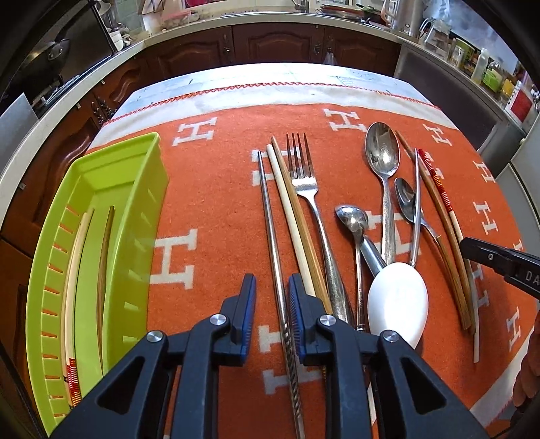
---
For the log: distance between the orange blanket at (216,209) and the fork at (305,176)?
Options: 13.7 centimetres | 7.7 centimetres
7.7 centimetres
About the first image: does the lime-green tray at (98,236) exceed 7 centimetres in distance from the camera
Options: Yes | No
Yes
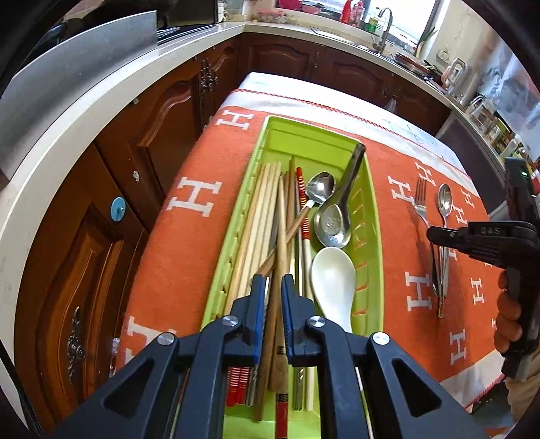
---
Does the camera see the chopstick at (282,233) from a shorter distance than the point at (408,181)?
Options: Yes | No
Yes
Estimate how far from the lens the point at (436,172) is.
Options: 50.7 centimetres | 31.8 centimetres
31.8 centimetres
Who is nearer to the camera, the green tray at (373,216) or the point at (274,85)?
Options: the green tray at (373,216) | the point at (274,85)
the green tray at (373,216)
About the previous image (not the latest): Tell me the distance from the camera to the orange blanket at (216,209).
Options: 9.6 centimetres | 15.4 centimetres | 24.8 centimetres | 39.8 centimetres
15.4 centimetres
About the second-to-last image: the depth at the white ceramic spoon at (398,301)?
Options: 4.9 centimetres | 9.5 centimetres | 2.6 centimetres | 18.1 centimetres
9.5 centimetres
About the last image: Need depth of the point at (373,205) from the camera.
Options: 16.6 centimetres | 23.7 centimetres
16.6 centimetres
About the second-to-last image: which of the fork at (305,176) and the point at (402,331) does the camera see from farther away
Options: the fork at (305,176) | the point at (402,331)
the fork at (305,176)
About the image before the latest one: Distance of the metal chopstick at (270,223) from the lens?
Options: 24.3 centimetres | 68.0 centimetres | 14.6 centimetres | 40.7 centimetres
14.6 centimetres
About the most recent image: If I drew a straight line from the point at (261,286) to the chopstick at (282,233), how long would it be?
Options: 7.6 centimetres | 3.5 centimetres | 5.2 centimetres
7.6 centimetres
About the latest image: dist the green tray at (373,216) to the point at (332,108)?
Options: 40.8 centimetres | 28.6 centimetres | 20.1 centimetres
28.6 centimetres
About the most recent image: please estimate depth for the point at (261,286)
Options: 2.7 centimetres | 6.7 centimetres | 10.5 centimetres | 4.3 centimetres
10.5 centimetres
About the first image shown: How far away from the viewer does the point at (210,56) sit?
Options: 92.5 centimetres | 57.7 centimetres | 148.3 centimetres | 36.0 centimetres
57.7 centimetres
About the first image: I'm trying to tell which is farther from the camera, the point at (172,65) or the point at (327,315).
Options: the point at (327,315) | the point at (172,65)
the point at (172,65)
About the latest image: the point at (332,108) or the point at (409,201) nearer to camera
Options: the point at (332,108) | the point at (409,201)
the point at (409,201)
